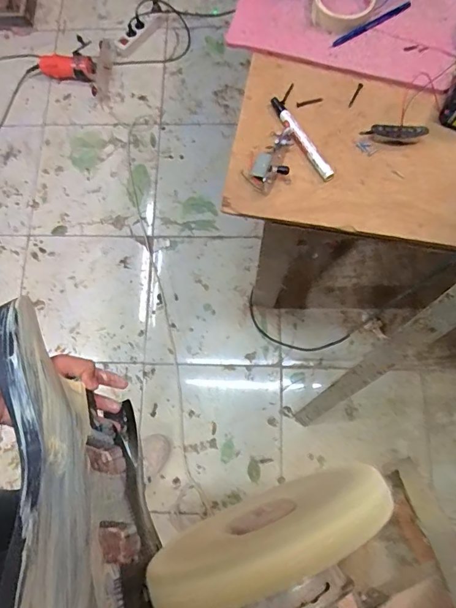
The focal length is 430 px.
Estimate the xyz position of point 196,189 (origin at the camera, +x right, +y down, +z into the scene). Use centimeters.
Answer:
(-10.3, -37.2, 138.2)

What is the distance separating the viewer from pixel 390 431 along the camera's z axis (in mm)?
1167

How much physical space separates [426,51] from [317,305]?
30.46 inches

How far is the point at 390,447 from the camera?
115.8 centimetres

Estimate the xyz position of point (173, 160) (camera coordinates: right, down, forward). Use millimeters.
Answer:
(-178, -464, 1378)

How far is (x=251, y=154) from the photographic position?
60.1 cm

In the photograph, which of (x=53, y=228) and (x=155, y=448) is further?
(x=53, y=228)

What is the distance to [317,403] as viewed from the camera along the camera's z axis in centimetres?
102.1

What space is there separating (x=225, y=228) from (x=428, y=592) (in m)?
1.03

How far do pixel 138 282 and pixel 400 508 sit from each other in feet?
3.11

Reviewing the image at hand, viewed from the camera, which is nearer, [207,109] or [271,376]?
[271,376]

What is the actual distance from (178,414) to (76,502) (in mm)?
832

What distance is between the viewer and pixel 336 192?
1.872 feet

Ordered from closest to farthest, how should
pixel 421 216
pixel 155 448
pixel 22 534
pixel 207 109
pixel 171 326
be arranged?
pixel 22 534 → pixel 421 216 → pixel 155 448 → pixel 171 326 → pixel 207 109

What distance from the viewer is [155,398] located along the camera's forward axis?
4.006ft

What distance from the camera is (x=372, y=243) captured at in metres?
1.27

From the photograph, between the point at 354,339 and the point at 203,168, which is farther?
the point at 203,168

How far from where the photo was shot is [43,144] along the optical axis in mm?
1426

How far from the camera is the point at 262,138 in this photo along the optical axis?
602mm

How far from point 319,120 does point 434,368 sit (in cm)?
86.8

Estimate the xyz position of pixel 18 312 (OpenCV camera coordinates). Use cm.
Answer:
(-21.7, 0.9, 44.2)

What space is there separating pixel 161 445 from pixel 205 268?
524 mm

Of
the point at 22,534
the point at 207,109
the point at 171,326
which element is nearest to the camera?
the point at 22,534
